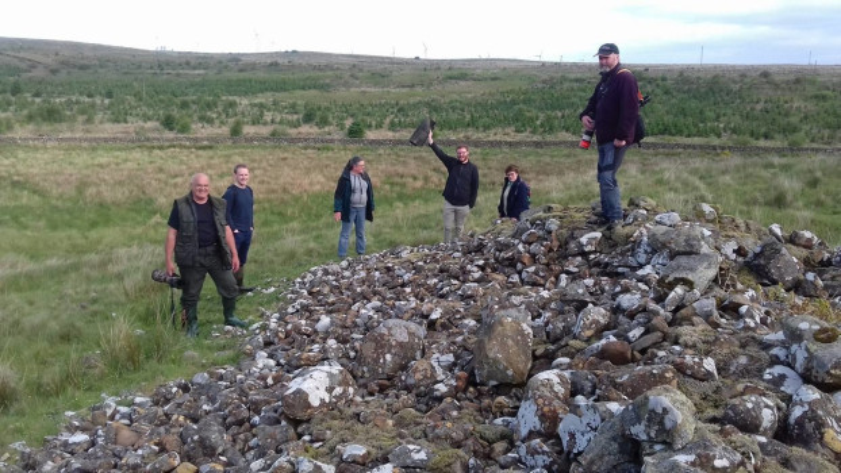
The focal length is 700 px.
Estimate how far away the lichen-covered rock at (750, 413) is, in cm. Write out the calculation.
Opposite edges: (722, 415), (779, 415)
Real size ≈ 31.6 cm
Size in pixels = 779 − 722 = 57 px
Distance = focal length × real size / size in pixels = 700 × 31.6 / 57 = 388.1 cm
